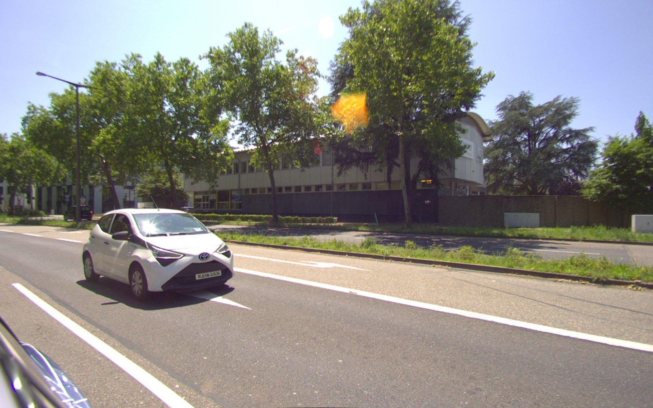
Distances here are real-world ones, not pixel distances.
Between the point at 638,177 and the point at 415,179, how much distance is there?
14146 mm

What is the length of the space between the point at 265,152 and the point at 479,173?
20.5 metres

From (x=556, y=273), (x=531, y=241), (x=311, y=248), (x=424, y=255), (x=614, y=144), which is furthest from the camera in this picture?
(x=614, y=144)

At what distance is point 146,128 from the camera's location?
30237 mm

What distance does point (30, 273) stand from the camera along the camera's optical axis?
308 inches

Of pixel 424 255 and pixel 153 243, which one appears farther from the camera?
pixel 424 255

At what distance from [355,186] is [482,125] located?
13.5 meters

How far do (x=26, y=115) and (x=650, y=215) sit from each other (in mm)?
53687

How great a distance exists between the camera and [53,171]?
62.4 meters

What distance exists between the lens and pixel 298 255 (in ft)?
34.6

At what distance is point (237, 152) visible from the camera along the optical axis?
43.2 m

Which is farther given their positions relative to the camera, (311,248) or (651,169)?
(651,169)

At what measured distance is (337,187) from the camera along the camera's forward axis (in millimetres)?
35018

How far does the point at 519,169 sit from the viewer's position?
1792 inches

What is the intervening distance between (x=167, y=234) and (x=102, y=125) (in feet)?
128

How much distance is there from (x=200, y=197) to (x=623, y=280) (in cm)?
5073

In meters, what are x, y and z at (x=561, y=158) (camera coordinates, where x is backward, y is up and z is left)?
(-44.82, 5.68, -31.70)

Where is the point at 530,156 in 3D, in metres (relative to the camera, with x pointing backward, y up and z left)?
(-44.77, 5.91, -27.54)

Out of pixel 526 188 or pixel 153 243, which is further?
pixel 526 188

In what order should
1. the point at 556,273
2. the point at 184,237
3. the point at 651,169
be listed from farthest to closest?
the point at 651,169 > the point at 556,273 > the point at 184,237

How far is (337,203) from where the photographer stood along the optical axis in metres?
34.9

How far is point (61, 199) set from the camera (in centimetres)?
7018

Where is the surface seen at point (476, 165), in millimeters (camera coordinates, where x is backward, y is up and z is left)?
(-30794, 3269, -14053)
